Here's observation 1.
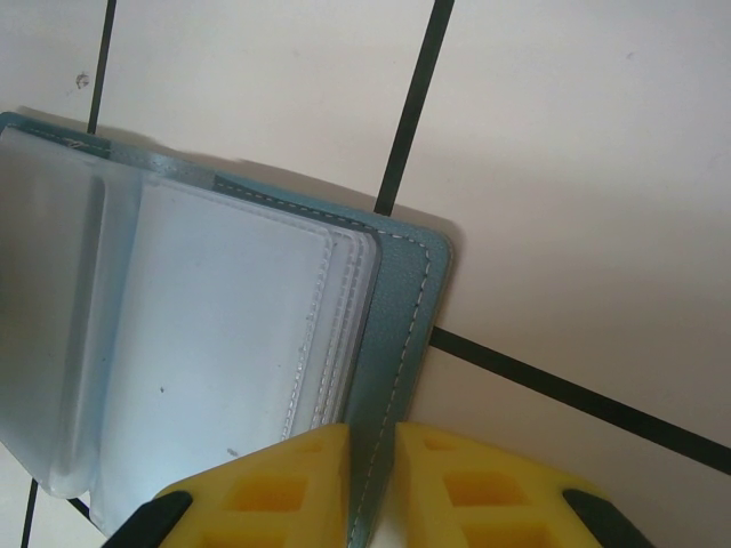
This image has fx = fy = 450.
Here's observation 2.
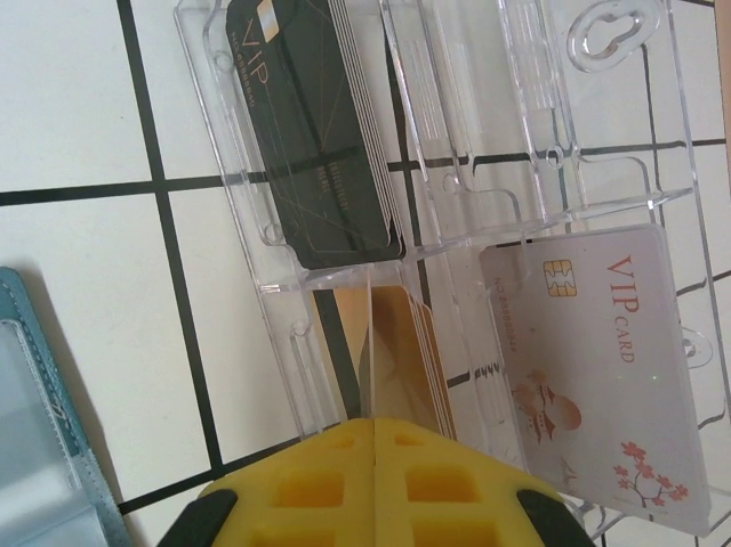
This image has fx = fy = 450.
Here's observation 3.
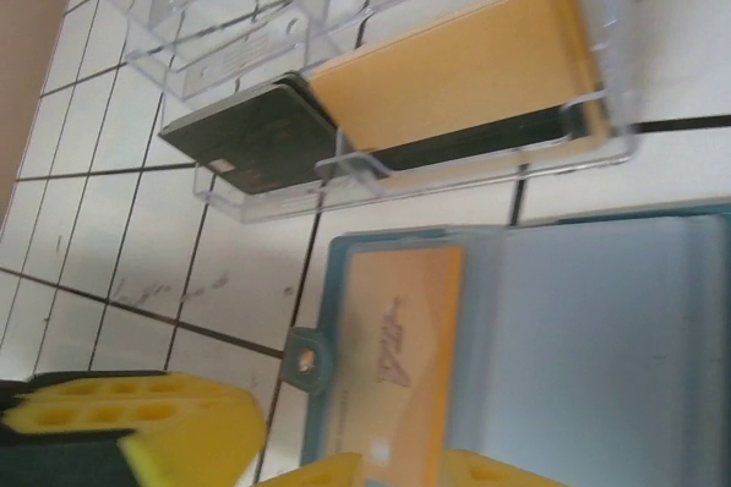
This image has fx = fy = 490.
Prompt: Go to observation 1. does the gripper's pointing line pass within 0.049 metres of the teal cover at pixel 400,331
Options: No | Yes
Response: Yes

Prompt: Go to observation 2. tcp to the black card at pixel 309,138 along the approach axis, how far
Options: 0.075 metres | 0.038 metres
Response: 0.075 metres

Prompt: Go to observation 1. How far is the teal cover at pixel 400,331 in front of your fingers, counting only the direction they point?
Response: 0.006 metres

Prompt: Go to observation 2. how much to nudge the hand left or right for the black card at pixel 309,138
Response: 0.020 metres to the left

